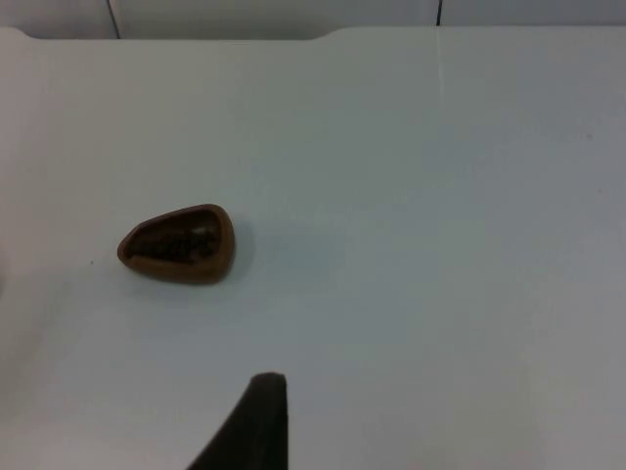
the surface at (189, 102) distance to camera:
64.3 cm
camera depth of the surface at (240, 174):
56.7 cm
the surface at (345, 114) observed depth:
62.0 cm
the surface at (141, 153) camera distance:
59.2 cm
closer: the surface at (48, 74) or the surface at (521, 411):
the surface at (521, 411)
